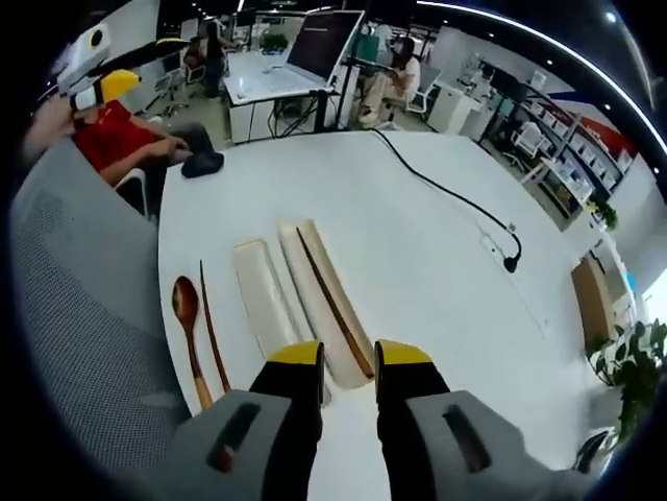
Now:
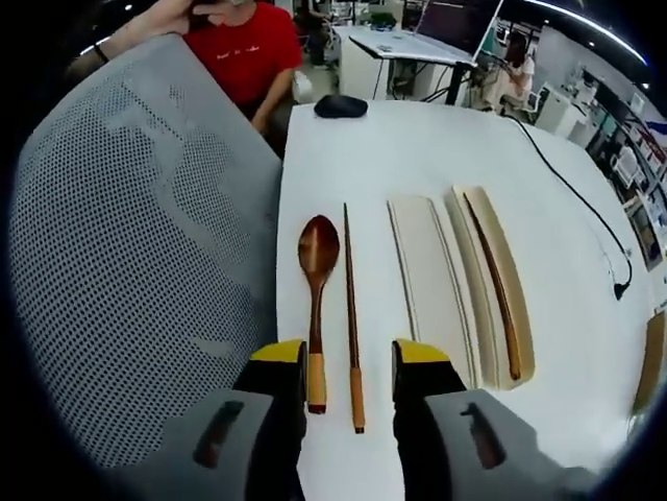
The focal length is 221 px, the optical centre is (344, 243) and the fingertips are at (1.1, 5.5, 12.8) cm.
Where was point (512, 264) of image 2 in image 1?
[339, 282]
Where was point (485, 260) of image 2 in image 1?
[317, 283]
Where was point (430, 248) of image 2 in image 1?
[265, 285]
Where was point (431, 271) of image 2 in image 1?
[268, 304]
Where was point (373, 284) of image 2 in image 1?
[225, 322]
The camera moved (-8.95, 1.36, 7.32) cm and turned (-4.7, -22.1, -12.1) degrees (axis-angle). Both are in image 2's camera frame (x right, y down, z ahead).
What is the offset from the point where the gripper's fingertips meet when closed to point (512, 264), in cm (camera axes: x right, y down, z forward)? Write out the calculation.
Same point in image 1: (339, 282)
Lens distortion: too large to triangulate
Estimated depth ≈ 18.7 cm
Right of the camera ≈ 18.0 cm
Down from the camera ≈ 2.2 cm
From the fingertips = (right, down, depth) - fingertips = (18.0, 2.2, 18.7) - (1.1, 5.5, 12.8) = (16.9, -3.3, 5.9) cm
Between the fingers? no
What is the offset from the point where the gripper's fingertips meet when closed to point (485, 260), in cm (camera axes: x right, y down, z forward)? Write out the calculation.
Same point in image 1: (317, 283)
Lens distortion: too large to triangulate
Estimated depth ≈ 21.2 cm
Right of the camera ≈ 15.7 cm
Down from the camera ≈ 1.9 cm
From the fingertips = (right, down, depth) - fingertips = (15.7, 1.9, 21.2) - (1.1, 5.5, 12.8) = (14.6, -3.6, 8.4) cm
Between the fingers? no
